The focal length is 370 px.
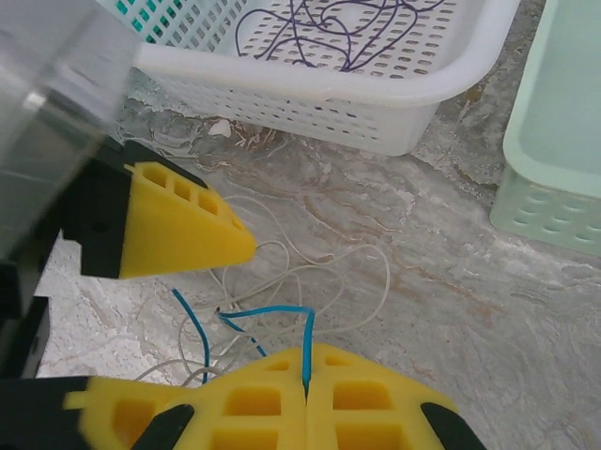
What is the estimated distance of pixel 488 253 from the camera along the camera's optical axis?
0.216 meters

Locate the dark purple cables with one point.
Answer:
(343, 23)

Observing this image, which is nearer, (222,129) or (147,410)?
(147,410)

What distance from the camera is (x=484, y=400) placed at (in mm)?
187

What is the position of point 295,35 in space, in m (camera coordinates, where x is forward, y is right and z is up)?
(0.320, -0.006, 0.167)

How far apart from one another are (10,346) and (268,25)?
32.9 cm

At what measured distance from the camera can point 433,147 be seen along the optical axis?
0.254m

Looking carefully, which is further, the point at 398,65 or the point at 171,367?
the point at 398,65

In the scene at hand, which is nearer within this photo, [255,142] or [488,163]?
[488,163]

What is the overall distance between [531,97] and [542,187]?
45mm

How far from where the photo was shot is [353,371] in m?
0.075

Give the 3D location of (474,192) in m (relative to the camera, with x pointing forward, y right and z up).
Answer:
(0.234, 0.111, 0.021)

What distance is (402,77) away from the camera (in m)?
0.279

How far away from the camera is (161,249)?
15.8 cm

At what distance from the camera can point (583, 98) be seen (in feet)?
0.785

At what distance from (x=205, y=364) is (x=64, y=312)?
0.125 meters

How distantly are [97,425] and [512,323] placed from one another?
200 mm

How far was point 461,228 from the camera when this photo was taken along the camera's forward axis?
0.743 ft
